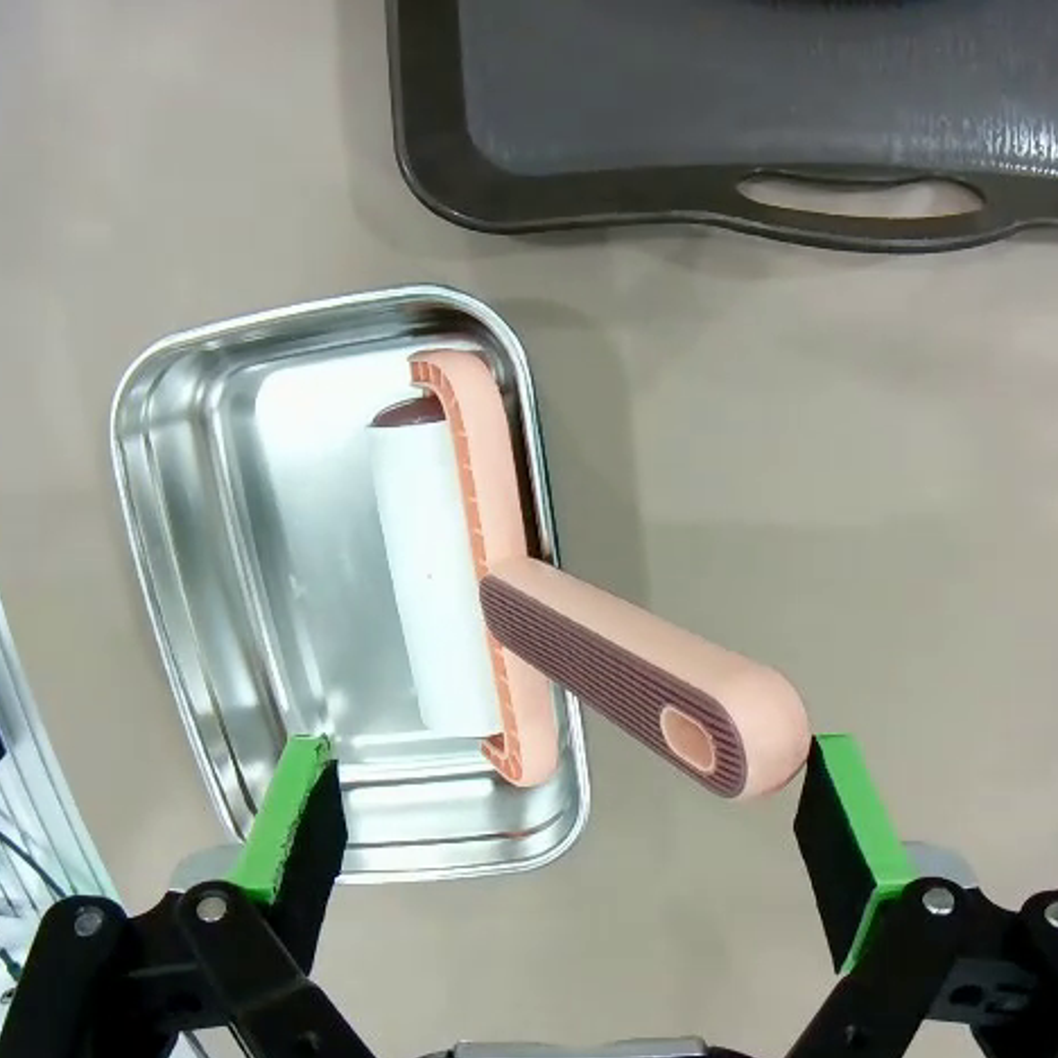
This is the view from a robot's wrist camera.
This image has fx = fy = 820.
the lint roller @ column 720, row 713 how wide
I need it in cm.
around 2.5 cm
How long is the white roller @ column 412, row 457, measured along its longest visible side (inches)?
around 3.7 in
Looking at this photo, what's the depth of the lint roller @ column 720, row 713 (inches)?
around 5.6 in
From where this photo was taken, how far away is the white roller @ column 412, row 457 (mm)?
around 224 mm
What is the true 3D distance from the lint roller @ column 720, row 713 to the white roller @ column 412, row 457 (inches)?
around 4.8 in
